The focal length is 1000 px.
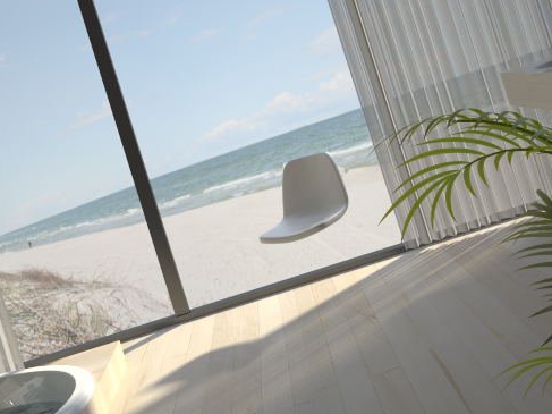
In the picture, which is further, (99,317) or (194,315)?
(99,317)

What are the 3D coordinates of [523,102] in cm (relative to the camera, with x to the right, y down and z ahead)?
(121, -51, 491)

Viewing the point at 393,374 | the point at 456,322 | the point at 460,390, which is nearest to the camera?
the point at 460,390

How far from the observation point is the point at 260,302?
538cm

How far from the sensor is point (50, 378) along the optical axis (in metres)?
4.63

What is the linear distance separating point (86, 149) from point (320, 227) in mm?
11113

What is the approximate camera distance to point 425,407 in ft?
10.7

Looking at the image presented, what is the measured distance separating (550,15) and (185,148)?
1078 cm

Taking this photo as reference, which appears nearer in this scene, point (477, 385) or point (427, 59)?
point (477, 385)

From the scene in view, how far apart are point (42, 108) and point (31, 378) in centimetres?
1091

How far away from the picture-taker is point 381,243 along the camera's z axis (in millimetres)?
15837

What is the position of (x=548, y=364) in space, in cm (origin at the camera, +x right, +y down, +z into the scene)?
(86, 49, 330)

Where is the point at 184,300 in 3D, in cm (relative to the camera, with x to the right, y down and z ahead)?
(-49, 49, 548)

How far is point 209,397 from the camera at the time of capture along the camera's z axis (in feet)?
13.3

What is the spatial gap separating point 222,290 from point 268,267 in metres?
0.79

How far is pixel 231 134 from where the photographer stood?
15624mm

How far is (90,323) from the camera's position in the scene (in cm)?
1549

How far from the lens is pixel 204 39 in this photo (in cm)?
1542

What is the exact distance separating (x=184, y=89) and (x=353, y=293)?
10.9 metres

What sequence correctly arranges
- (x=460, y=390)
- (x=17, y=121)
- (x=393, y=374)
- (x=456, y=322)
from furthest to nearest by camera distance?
(x=17, y=121), (x=456, y=322), (x=393, y=374), (x=460, y=390)

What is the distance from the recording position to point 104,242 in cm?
1549

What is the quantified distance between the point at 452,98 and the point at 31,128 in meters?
10.8

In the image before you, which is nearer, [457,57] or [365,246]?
[457,57]
